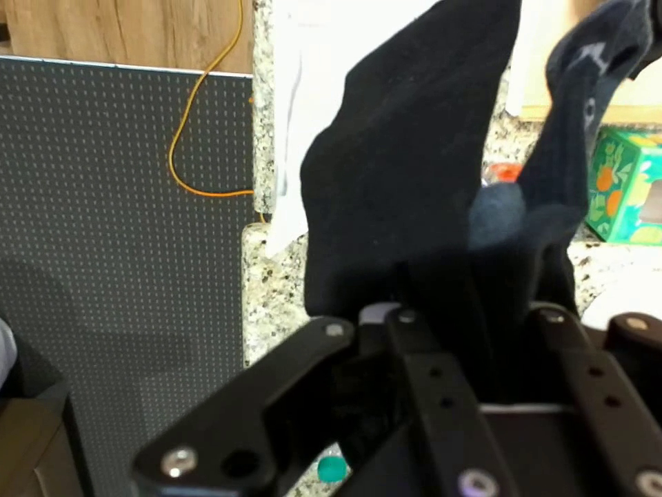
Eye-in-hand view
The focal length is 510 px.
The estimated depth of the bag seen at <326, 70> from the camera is 588 mm.
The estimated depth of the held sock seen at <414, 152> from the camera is 138 mm.
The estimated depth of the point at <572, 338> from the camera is 115 mm.
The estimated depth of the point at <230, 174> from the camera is 1555 mm.
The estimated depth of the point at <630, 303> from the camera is 578 mm.
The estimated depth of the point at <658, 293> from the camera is 581 mm.
